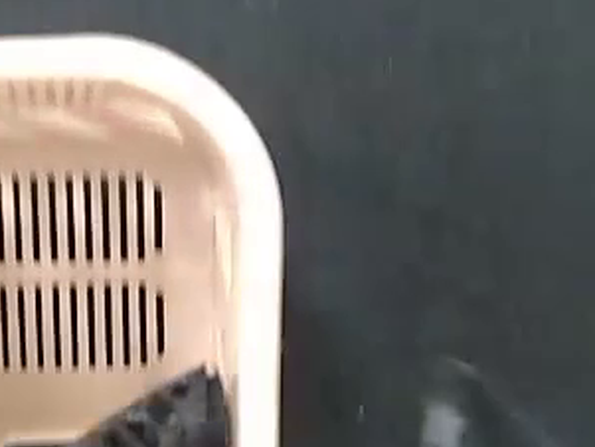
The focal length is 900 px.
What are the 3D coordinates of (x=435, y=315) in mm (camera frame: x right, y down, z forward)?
(39, 26, 250)

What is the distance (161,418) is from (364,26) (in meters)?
0.177

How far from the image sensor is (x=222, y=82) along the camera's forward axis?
0.863ft

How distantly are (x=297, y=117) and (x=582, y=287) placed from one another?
94 mm

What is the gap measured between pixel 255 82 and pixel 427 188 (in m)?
0.059

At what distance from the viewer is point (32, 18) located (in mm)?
264

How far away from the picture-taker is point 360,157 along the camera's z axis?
0.260 meters

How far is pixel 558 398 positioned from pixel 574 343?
0.053 ft

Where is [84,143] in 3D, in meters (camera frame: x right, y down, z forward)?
(-0.053, -0.020, 0.222)

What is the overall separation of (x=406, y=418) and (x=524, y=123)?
0.303 feet

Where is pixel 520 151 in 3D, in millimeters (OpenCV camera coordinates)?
(65, -21, 263)

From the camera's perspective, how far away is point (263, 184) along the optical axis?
0.102 m

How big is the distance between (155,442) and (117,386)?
0.118 meters

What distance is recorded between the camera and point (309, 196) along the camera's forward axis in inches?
10.08

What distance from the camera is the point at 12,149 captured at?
0.724 ft

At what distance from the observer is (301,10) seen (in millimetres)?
269

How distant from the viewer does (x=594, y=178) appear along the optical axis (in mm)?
262

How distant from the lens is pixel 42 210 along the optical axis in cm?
22.3
